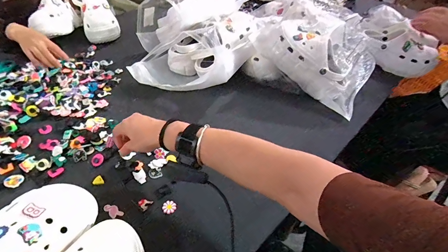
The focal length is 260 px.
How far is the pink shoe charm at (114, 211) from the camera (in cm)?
46.8
